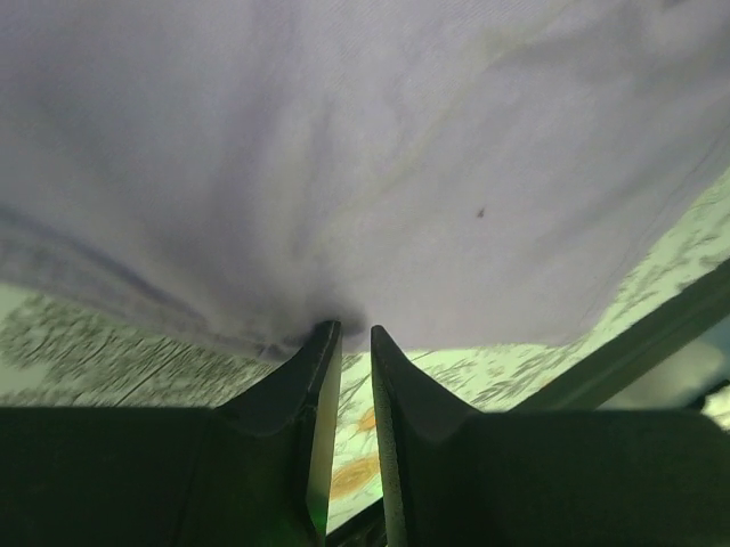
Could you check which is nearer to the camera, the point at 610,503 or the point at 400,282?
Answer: The point at 610,503
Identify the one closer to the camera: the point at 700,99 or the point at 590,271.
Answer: The point at 700,99
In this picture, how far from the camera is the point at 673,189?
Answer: 19.4cm
